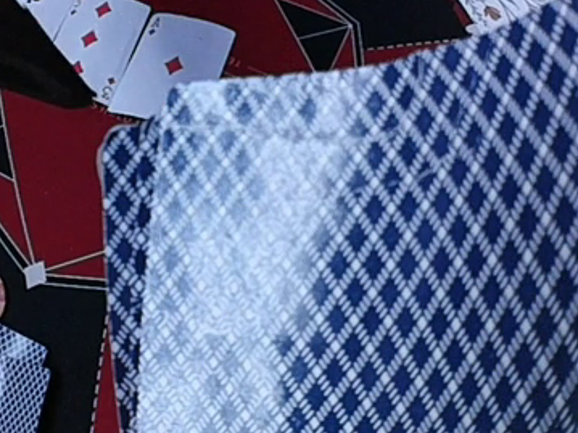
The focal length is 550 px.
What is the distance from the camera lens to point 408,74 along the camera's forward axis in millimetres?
59

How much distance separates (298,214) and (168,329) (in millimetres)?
21

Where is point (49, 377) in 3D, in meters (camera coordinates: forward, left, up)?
(0.255, 0.121, -0.085)

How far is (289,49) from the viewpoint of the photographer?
355 mm

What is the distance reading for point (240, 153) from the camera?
65 mm

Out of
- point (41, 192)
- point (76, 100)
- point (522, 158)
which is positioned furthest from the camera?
point (41, 192)

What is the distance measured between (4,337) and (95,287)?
2.33 inches

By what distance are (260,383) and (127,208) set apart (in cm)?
2.8

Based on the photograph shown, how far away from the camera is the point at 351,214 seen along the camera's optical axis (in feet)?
0.199

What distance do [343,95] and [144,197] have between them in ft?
0.092

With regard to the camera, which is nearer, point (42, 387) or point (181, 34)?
point (42, 387)

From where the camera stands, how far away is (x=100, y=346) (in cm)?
27.5

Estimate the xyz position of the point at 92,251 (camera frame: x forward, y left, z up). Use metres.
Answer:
(0.292, 0.109, -0.021)

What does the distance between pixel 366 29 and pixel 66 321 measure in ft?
0.898

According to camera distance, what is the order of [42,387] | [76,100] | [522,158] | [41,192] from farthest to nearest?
[41,192] > [42,387] > [76,100] > [522,158]

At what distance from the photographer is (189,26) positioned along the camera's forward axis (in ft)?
1.144

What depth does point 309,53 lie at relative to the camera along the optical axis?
0.356 m

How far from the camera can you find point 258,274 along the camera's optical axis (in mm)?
63

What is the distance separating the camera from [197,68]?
33.5cm

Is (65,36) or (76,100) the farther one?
(65,36)

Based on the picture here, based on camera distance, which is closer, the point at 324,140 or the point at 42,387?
the point at 324,140

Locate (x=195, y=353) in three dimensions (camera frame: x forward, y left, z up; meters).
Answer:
(0.064, 0.011, -0.017)

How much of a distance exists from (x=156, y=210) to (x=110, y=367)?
232mm
